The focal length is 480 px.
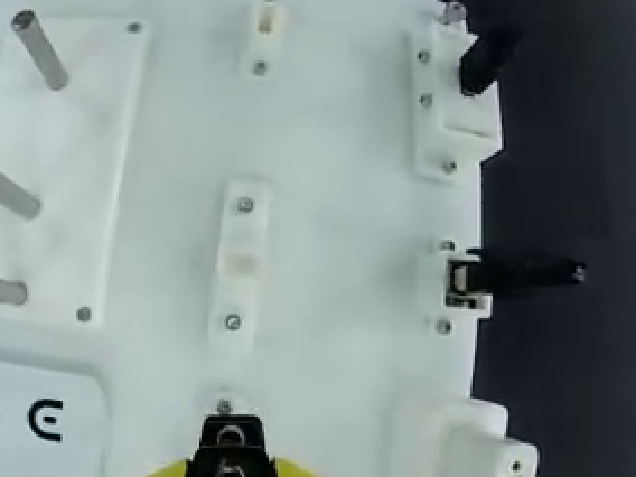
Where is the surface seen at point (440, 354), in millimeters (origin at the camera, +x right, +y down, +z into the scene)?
(47, 43, 172)

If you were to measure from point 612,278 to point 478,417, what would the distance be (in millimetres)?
131

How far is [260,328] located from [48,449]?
87mm

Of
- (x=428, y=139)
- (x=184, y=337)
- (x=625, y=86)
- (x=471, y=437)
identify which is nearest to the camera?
(x=471, y=437)

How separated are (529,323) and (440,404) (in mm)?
74

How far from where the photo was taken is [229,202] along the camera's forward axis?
0.162m

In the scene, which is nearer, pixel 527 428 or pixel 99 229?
pixel 99 229

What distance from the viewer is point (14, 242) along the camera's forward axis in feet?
0.452

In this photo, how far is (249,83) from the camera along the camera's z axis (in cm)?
17.3

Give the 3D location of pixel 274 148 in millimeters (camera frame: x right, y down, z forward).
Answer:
(-15, -33, 171)

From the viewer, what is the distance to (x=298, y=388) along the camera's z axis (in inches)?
6.23

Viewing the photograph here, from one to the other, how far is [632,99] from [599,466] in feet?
0.701

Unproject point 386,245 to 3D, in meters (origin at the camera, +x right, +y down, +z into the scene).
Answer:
(0.025, 0.002, 0.174)

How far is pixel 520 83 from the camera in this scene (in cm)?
21.6

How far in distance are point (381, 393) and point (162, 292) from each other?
0.086 metres

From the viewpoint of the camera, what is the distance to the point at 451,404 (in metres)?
0.143

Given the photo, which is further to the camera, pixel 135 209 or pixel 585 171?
pixel 585 171

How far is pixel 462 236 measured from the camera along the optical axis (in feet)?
0.596

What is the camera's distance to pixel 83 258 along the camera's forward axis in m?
0.143

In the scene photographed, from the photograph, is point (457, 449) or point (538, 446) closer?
point (457, 449)

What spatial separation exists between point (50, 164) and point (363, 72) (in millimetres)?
125

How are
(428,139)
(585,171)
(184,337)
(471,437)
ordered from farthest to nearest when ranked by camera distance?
(585,171)
(428,139)
(184,337)
(471,437)

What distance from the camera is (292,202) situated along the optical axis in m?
0.169
